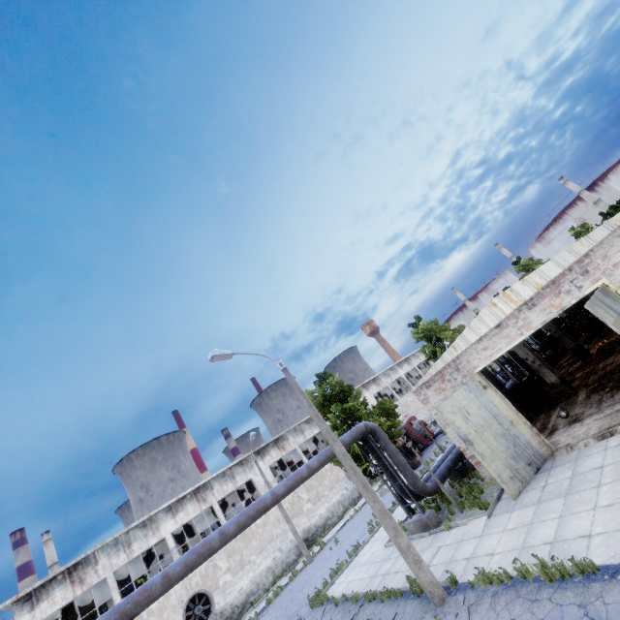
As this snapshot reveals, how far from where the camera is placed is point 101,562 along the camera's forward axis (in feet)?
73.7

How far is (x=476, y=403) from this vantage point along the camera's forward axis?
1272 cm

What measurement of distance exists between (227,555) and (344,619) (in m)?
17.5

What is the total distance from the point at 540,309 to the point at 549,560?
7.65m

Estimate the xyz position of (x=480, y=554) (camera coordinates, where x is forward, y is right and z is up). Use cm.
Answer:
(981, 538, -774)

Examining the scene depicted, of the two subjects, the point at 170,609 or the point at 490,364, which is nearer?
the point at 170,609

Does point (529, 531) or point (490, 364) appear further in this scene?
point (490, 364)

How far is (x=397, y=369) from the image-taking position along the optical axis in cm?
4903

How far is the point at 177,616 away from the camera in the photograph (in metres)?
22.2

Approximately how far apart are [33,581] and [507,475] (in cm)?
11719

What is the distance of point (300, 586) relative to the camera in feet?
66.3

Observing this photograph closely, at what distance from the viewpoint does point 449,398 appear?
1269cm

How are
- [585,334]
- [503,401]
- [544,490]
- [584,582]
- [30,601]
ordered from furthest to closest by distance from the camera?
[585,334] → [30,601] → [503,401] → [544,490] → [584,582]

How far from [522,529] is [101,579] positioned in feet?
90.8

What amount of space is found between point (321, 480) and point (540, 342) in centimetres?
2455

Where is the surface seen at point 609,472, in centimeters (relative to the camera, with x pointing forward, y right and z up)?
(895, 866, -469)

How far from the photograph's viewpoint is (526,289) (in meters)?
11.3

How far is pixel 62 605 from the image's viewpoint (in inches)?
806

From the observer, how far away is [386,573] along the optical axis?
43.6 ft

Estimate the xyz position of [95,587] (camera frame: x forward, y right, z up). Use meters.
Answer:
(33.75, -23.36, -30.22)

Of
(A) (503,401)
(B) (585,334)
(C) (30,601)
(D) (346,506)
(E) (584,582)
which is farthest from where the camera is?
(D) (346,506)

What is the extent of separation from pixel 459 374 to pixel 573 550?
23.9 feet

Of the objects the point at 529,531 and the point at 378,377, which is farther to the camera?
the point at 378,377
